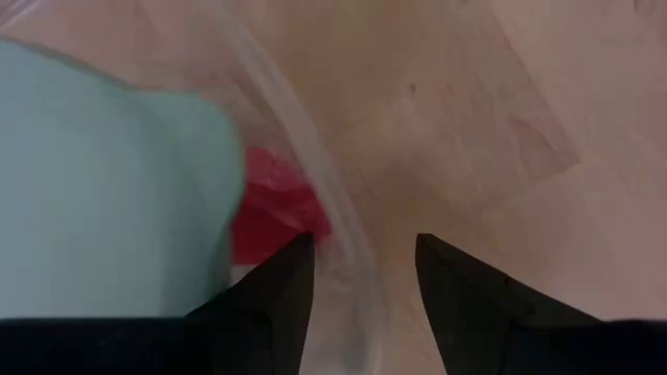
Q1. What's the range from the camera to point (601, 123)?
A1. Estimated at 12.6cm.

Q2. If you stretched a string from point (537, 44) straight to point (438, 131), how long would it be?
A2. About 5.0cm, straight-line.

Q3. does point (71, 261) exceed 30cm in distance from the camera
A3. No.

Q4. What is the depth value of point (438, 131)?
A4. Around 13.8cm.

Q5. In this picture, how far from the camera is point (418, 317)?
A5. Somewhere near 14.3cm.

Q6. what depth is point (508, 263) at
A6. The depth is 13.5cm.

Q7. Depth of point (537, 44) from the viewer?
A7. 13.0cm or so.

